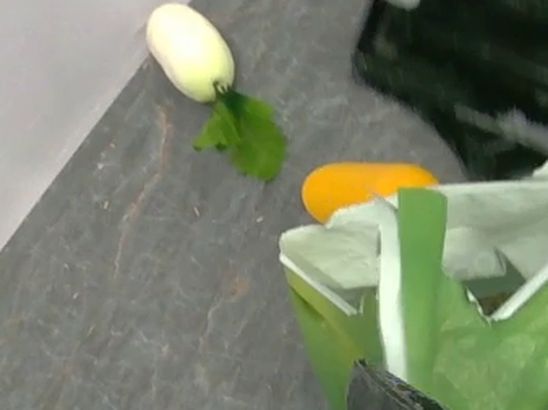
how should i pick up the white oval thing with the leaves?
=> grip it gently around its pale body so you don't tear the leaves.
For a two-finger grasp, how wide is the white oval vegetable at (x=188, y=47)?
=> 5.8 centimeters
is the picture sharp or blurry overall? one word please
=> blurry
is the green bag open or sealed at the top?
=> it's open
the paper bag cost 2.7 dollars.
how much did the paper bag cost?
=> 2.7 dollars
